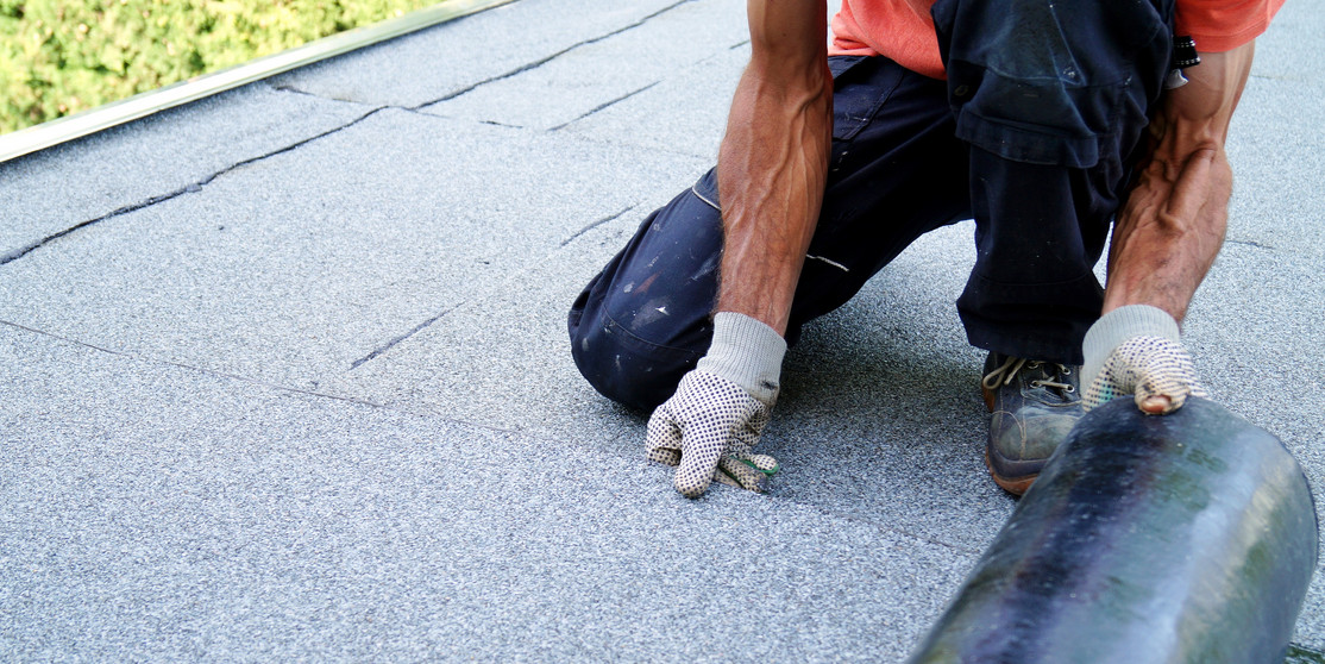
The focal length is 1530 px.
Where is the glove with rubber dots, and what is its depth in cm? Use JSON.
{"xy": [721, 409], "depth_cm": 160.0}
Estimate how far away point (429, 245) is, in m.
2.232
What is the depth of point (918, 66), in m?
1.809
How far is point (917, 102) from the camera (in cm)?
180.7
